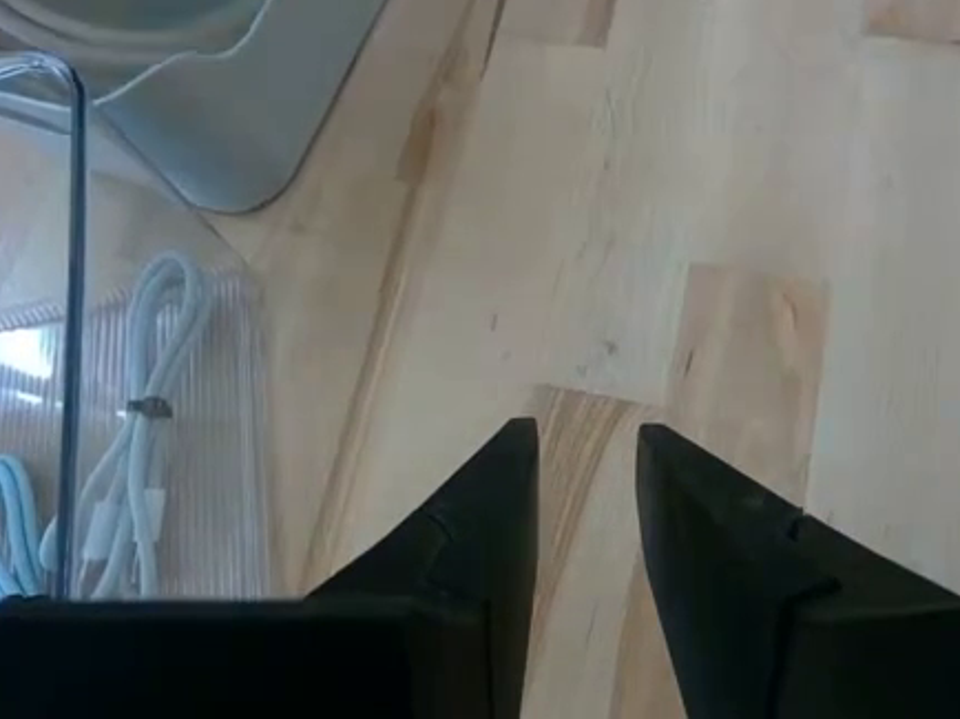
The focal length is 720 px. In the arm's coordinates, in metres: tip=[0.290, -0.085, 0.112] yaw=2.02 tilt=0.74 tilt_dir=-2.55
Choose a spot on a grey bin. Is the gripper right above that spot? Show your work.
Grey bin: pixel (213, 118)
Spot straight below the gripper: (604, 532)
Gap right in the picture ~ -0.116 m
Gap up in the picture ~ 0.121 m
Picture right, in the arm's axes = (cos(yaw), sin(yaw)) = (cos(2.02), sin(2.02)) = (-0.434, 0.901)
Picture up, in the arm's axes = (-sin(yaw), cos(yaw)) = (-0.901, -0.434)
Move = gap right * picture right + gap up * picture up = -0.116 * (-0.434, 0.901) + 0.121 * (-0.901, -0.434) = (-0.059, -0.157) m
New position = tip + move = (0.290, -0.085) + (-0.059, -0.157) = (0.231, -0.242) m
Length of the move = sqrt((-0.059)**2 + (-0.157)**2) = 0.168 m
Lined up (within 0.02 m)? 0.168 >= 0.02, so no
